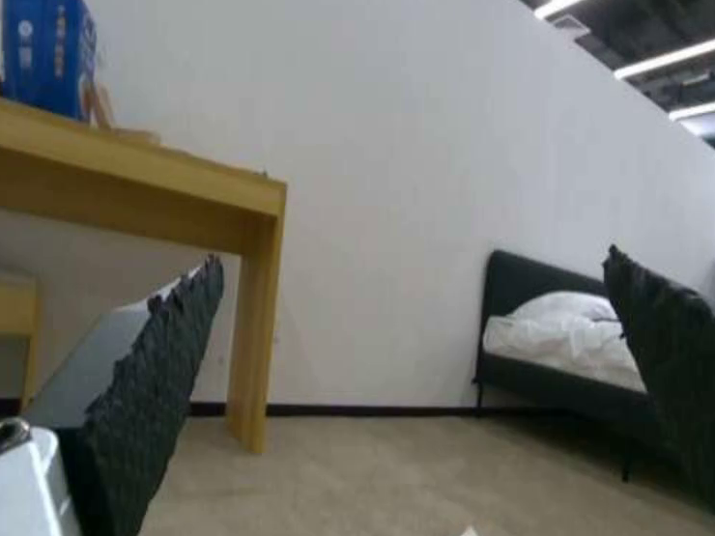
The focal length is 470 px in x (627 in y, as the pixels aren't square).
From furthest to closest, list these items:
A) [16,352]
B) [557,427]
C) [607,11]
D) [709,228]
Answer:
[607,11] > [709,228] > [557,427] > [16,352]

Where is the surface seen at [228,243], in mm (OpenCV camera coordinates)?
(-551, -78, 2055)

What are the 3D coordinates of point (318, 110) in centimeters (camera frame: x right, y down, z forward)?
(-19.3, -59.5, 239.2)

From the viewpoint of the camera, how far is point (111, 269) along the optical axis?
1947 millimetres

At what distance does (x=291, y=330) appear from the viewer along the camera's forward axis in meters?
2.305

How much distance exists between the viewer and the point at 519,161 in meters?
3.162

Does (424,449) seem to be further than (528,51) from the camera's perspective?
No

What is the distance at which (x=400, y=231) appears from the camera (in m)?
2.645

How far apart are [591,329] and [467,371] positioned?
77.3cm

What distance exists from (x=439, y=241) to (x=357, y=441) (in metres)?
1.107

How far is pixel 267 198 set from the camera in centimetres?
180.4

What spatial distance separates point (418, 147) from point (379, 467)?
1.454 meters

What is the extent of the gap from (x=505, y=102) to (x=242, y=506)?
255.3 cm

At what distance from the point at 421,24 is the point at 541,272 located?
151.5cm

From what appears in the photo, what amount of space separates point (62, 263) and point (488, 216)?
2.301m

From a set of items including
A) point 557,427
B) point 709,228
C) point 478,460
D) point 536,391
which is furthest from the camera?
point 709,228

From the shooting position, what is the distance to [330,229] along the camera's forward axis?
2.420 metres

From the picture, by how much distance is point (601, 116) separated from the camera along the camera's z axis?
3.646 m

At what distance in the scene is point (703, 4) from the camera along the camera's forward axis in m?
5.990

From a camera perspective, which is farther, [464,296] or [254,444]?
[464,296]

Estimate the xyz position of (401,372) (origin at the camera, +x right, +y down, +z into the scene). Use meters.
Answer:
(0.251, 0.439, 2.637)

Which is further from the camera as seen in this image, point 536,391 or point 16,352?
point 536,391

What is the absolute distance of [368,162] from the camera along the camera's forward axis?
8.338 feet
